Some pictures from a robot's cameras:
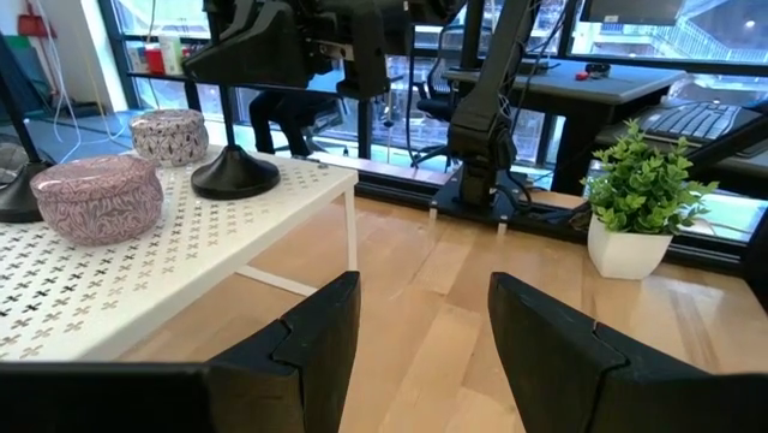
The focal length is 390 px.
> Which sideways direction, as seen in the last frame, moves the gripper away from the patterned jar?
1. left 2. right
2. right
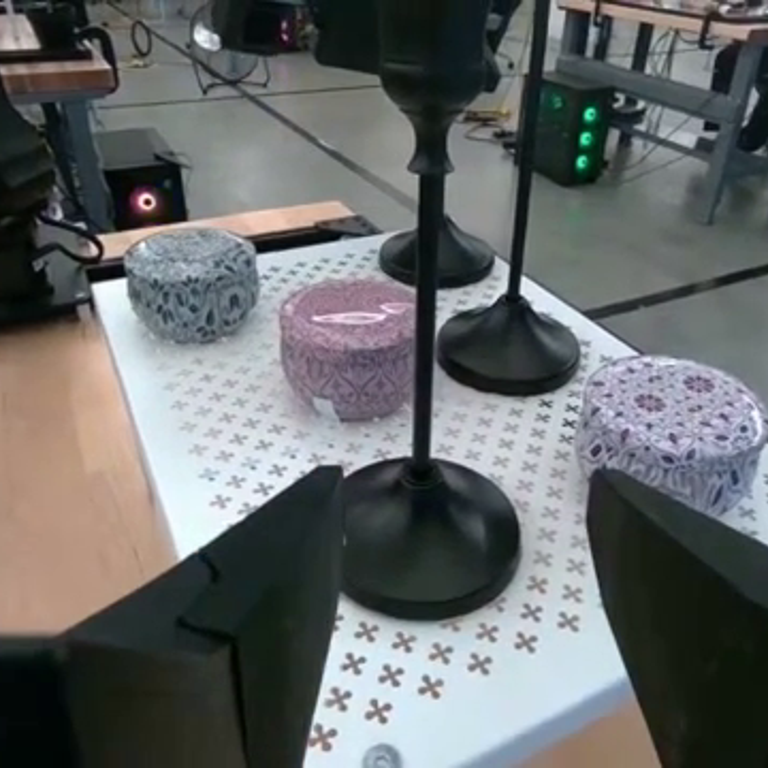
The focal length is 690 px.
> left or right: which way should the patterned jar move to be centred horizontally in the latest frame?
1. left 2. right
1. left
